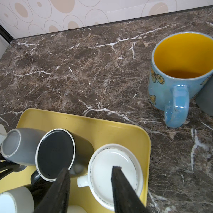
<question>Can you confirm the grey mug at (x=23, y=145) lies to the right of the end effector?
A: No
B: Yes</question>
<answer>A: No</answer>
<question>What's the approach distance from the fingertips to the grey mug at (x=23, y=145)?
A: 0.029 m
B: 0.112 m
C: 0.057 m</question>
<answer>B: 0.112 m</answer>
